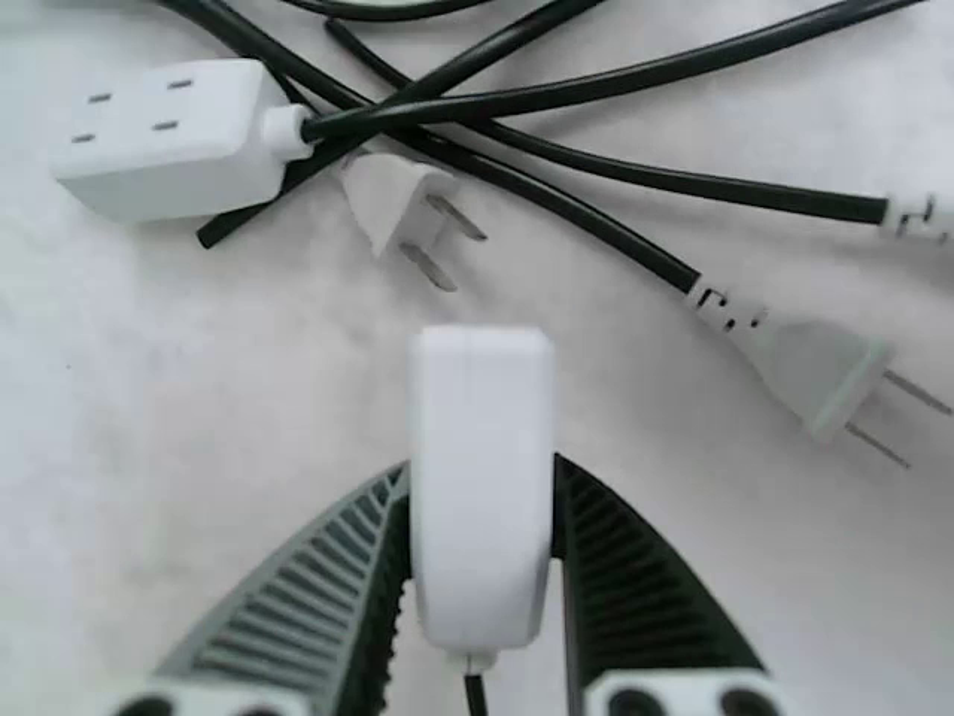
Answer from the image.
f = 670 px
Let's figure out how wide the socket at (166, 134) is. I'd say 0.035 m.
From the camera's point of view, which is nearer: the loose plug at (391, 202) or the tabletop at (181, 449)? The loose plug is nearer the lens.
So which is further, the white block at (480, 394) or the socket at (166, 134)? That would be the socket.
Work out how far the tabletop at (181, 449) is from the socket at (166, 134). Best guess: 0.081 m.
